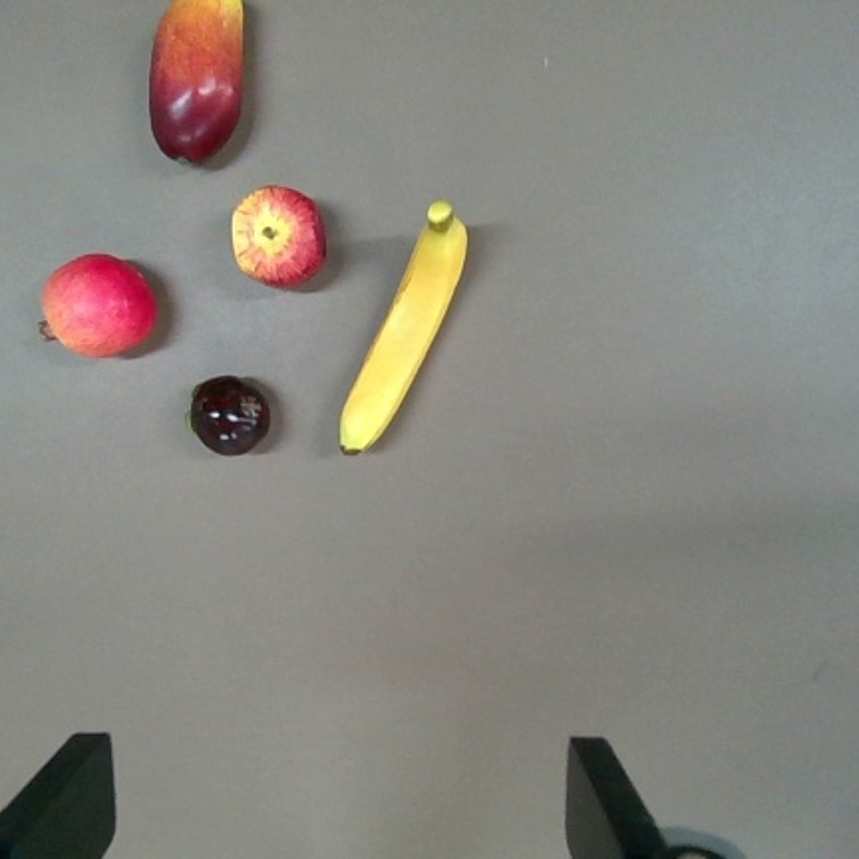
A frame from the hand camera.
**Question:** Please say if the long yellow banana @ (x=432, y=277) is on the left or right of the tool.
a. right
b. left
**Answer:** a

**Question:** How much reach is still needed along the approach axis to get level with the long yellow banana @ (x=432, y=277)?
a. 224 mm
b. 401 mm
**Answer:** b

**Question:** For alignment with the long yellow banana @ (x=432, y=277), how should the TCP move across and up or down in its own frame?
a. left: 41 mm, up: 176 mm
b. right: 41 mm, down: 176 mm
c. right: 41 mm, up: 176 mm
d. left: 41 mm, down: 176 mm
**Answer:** c

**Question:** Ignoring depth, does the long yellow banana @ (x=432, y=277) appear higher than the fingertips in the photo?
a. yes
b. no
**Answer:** a

